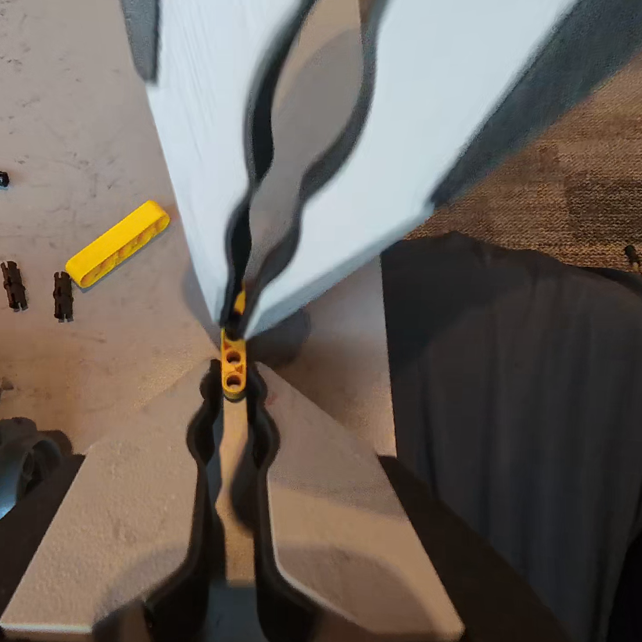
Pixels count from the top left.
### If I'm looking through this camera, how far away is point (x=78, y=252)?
152 mm

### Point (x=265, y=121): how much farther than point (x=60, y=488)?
33 mm

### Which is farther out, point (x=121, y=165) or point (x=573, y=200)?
Point (x=573, y=200)

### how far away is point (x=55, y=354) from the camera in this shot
143 mm

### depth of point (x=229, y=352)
142 mm

